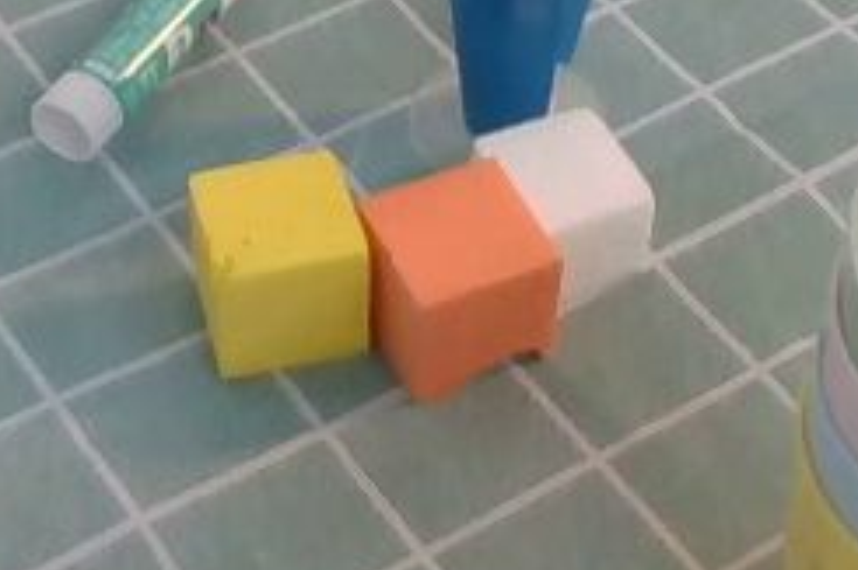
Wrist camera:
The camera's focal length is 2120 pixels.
- How wide should I open the fingers to get around the orange cube @ <467, 274>, in cm?
= 4.2
- Depth reading at the white cube @ <586, 187>, in cm?
= 49.5
- how far away is the orange cube @ <467, 274> from the camera in this shot
Answer in cm.
= 46.5
